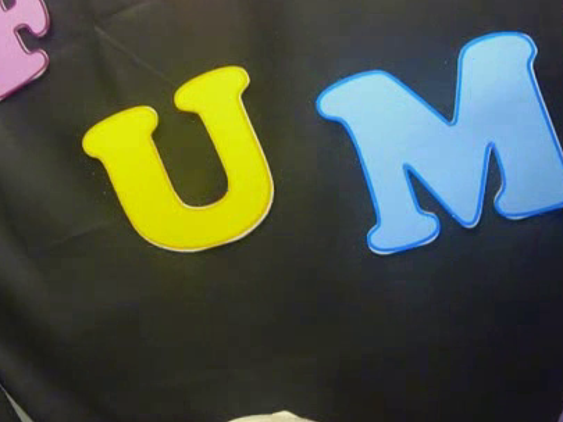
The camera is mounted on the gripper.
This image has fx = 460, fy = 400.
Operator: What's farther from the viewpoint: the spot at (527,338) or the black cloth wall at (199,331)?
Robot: The black cloth wall at (199,331)
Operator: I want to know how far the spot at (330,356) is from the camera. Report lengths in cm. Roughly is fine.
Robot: 69 cm
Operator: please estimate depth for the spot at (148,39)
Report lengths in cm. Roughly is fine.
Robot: 69 cm
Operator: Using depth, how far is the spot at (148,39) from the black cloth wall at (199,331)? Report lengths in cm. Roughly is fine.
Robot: 58 cm
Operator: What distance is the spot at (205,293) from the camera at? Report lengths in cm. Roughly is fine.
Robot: 74 cm
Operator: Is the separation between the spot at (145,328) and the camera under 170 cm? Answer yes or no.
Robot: Yes
